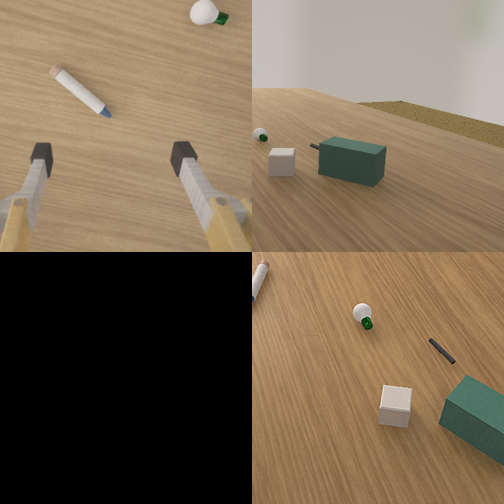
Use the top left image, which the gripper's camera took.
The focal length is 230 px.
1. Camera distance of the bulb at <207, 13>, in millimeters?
about 248 mm
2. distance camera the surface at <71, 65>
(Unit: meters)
about 0.268 m
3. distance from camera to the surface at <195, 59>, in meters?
about 0.285 m
